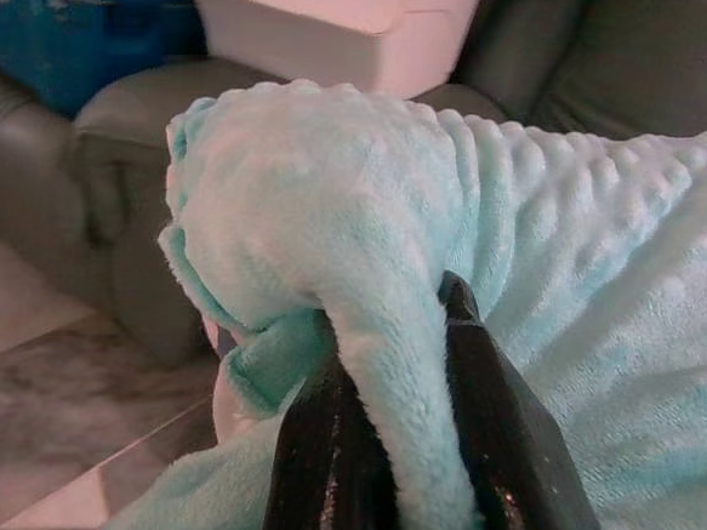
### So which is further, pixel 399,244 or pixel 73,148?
pixel 73,148

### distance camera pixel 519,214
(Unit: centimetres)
12.4 centimeters

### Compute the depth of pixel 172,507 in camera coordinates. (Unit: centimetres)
7.9 centimeters

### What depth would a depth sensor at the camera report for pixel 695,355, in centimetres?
9.9 centimeters

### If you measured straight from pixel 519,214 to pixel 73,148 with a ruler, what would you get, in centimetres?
71.4 centimeters

